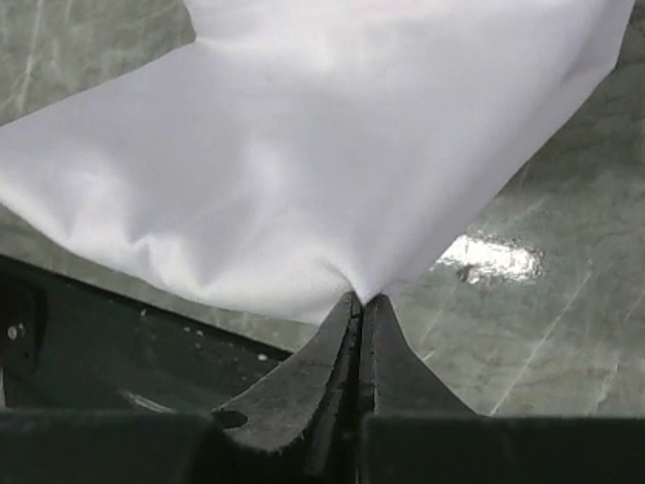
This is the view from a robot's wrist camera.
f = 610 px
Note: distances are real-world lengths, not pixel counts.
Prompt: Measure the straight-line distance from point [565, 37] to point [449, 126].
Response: 5.5 cm.

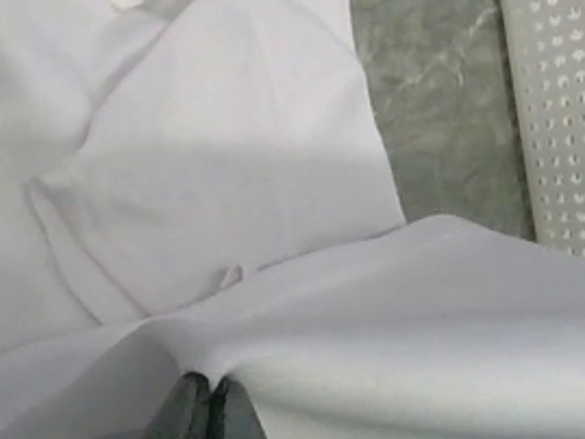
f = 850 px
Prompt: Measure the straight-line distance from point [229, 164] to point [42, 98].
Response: 9.2 cm.

